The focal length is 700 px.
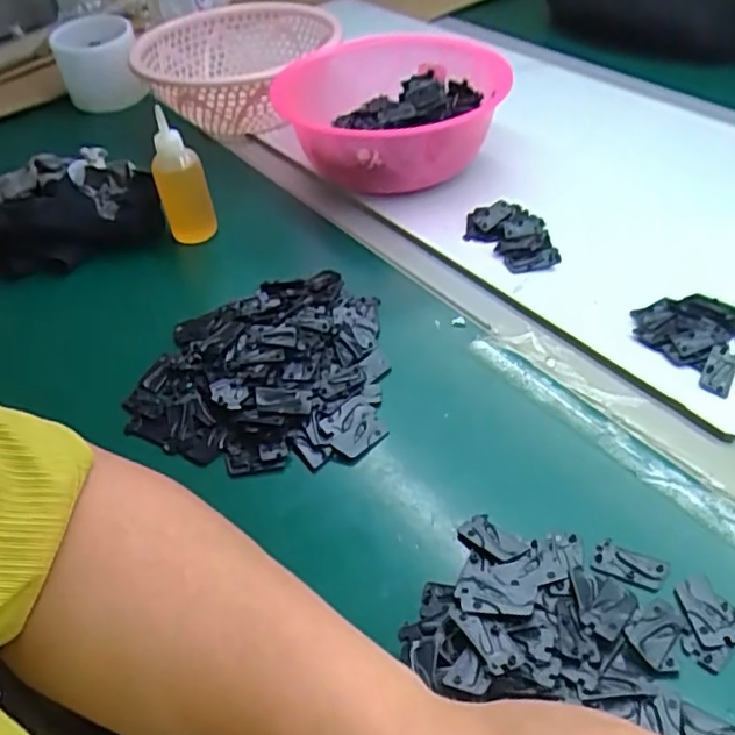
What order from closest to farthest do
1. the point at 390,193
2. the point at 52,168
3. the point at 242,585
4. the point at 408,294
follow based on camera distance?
the point at 242,585 < the point at 408,294 < the point at 390,193 < the point at 52,168

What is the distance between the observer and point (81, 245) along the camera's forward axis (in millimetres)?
549

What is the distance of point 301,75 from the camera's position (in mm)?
589

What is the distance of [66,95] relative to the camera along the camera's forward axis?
0.788 metres

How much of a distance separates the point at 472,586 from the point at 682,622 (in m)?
0.095

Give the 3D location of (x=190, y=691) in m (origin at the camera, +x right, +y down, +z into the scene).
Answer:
(-0.067, 0.123, 0.265)

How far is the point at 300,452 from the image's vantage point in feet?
1.333

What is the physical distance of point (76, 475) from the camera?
0.963 feet

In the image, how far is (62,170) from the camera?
62.7cm

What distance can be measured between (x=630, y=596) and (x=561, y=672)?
0.181 ft

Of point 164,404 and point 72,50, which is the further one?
point 72,50

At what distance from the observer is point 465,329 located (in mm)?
469

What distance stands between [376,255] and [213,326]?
0.145 m

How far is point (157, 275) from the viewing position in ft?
1.858

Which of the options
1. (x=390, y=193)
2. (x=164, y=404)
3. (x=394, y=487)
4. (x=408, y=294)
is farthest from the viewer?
(x=390, y=193)

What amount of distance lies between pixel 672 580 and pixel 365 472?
0.166 metres

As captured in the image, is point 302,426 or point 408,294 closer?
point 302,426

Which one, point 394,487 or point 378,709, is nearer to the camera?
point 378,709

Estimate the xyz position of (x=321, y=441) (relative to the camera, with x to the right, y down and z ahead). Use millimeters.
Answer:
(-27, 43, 410)

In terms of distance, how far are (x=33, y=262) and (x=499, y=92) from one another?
392 millimetres

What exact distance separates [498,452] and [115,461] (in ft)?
0.666

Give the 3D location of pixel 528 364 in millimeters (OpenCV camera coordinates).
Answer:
(102, -2, 440)

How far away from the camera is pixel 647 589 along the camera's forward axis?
0.333 m
